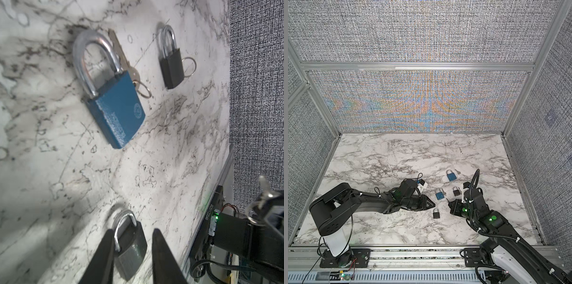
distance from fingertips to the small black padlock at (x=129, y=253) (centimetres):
3.9
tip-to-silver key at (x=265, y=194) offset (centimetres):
right: 9.5, then up: 0.8, then forward: 2.5
